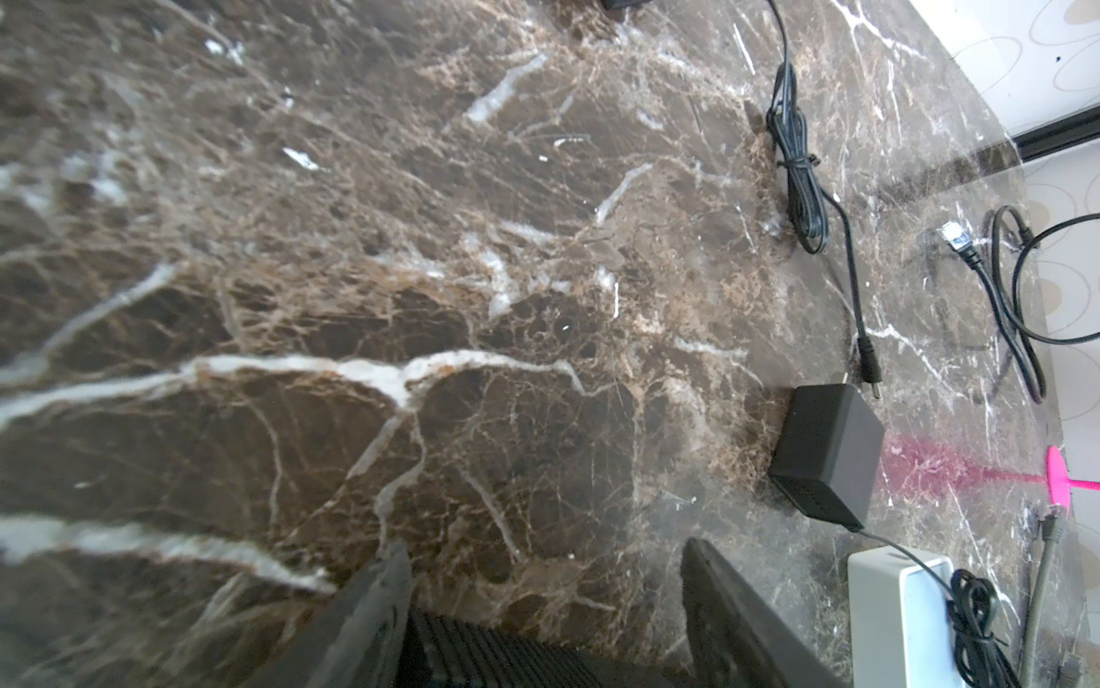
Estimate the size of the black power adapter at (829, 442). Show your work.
True size ≈ 5.9 cm
Edge pixels: (812, 517), (843, 383)
Size in the image = √((843 - 812)² + (517 - 383)²) = 138 px
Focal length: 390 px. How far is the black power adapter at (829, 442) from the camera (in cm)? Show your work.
Distance from the camera = focal length × true size / size in the image = 390 × 5.9 / 138 = 16.7 cm
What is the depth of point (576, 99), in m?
0.144
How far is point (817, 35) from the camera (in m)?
0.254
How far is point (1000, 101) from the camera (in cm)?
50.5
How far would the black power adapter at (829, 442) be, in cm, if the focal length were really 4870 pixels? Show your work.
Distance from the camera = focal length × true size / size in the image = 4870 × 5.9 / 138 = 208.2 cm
